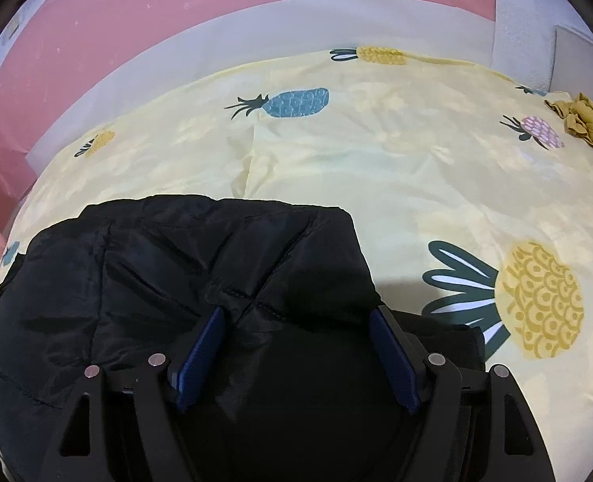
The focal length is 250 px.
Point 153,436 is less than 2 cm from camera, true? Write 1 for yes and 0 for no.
0
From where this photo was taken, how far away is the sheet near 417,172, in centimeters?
20.4 cm
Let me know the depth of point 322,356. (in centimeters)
9.8 cm
